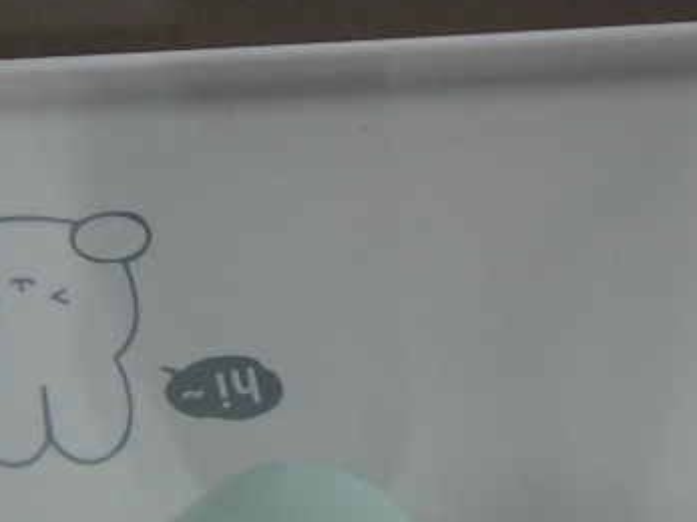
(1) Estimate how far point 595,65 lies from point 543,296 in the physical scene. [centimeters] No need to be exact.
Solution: 5
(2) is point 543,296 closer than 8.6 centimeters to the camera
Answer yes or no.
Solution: no
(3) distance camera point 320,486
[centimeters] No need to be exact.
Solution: 22
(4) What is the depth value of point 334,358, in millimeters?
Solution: 221
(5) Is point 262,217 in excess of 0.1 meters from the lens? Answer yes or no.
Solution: yes
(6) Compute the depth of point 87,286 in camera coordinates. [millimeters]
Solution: 223
